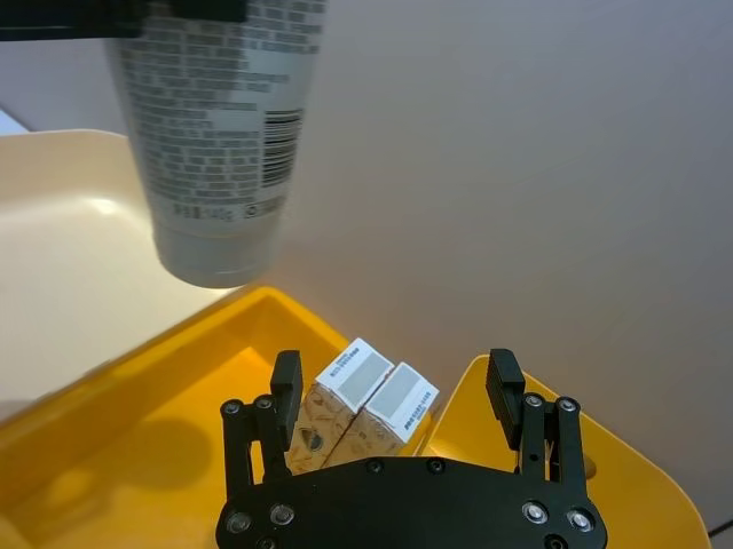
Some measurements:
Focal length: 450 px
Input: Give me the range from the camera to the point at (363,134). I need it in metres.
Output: That's 0.364 metres.
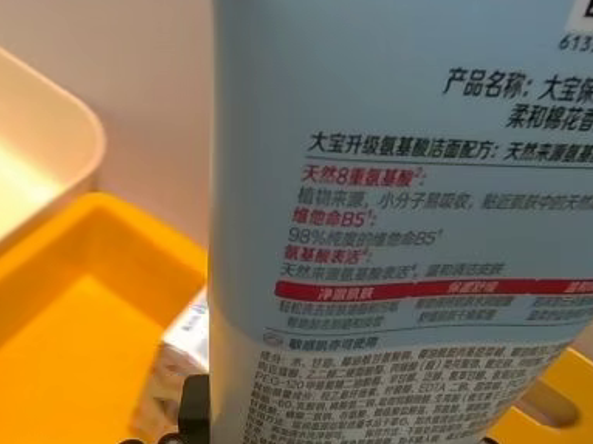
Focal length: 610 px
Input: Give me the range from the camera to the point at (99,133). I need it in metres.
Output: That's 0.380 metres.
